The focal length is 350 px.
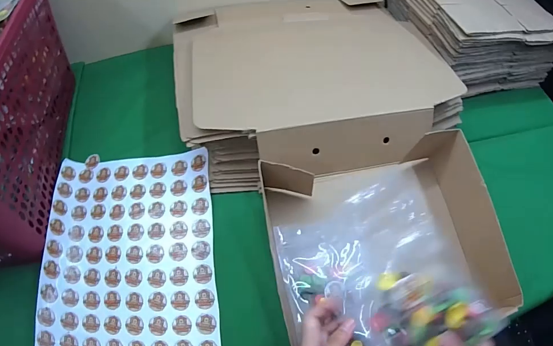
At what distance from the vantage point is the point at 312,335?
0.328 m

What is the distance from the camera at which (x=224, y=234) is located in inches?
21.40

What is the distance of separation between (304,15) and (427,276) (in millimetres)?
606

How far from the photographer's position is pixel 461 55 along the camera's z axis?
1.973ft

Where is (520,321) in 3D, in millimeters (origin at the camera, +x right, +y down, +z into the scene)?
(931, 597, 1031)

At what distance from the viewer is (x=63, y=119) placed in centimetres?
61.8

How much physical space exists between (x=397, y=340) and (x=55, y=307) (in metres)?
0.499

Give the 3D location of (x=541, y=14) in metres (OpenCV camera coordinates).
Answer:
(0.653, -0.401, 0.624)

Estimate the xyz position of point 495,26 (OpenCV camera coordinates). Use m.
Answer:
(0.449, -0.306, 0.577)

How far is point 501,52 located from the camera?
24.56 inches

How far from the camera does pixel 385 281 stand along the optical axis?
0.342 metres

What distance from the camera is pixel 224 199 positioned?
56.5cm

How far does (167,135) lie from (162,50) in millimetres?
249

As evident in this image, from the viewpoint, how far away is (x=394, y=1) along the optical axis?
77.6cm

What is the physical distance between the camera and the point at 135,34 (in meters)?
0.744
